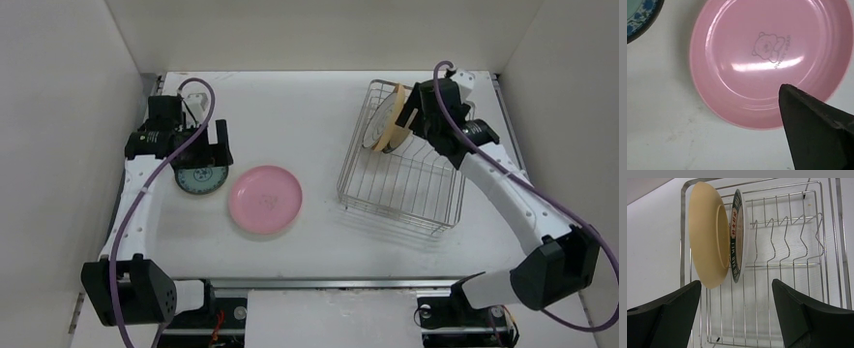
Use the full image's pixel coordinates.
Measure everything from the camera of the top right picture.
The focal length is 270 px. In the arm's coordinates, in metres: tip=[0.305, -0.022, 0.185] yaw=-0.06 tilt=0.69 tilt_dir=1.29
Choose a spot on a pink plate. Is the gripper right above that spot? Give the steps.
Pink plate: at (771, 43)
Spot straight below the gripper: (676, 43)
Error right in the image ≈ 0.114 m
Error up in the image ≈ -0.004 m
Image right, in the arm's axes = (cos(yaw), sin(yaw)) = (cos(-0.06), sin(-0.06)) = (0.998, -0.060)
Image up, in the arm's axes = (-sin(yaw), cos(yaw)) = (0.060, 0.998)
Move = error right · image right + error up · image up = 0.114 · (0.998, -0.060) + (-0.004) · (0.060, 0.998) = (0.114, -0.011) m
New position = tip + move = (0.305, -0.022) + (0.114, -0.011) = (0.419, -0.033) m
Length of the move = √(0.114² + (-0.011)²) = 0.115 m
Lined up (within 0.02 m)? 0.115 ≥ 0.02, so no
